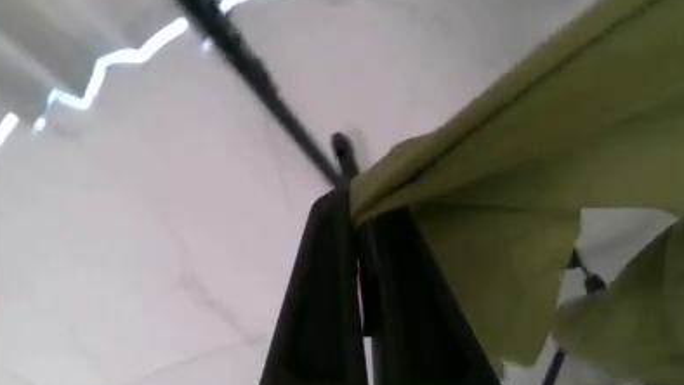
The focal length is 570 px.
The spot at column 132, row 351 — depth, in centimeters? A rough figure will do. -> 115cm
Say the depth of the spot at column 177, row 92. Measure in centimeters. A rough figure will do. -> 139cm
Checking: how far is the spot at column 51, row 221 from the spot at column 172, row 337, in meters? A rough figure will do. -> 0.48m
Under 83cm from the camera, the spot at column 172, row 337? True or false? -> False
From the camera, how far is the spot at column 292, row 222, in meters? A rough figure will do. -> 1.17m
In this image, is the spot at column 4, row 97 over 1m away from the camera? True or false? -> True
